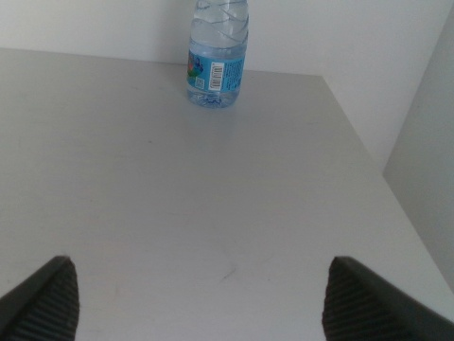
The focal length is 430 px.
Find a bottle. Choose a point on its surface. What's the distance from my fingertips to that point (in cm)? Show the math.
Where the fingertips would meet: pixel (204, 283), depth ~ 11.9 cm
Bottle: pixel (220, 23), depth ~ 46.8 cm
Forward = object depth - fingertip depth = 46.8 - 11.9 = 34.9 cm
Right of the fingertips ~ 3.7 cm
Down from the fingertips ~ -19.1 cm
Straight-line distance = sqrt(forward**2 + right**2 + down**2) = sqrt(34.9**2 + 3.7**2 + (-19.1)**2) = 40.0 cm
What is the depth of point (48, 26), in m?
0.604
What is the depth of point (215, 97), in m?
0.505
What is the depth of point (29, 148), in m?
0.424
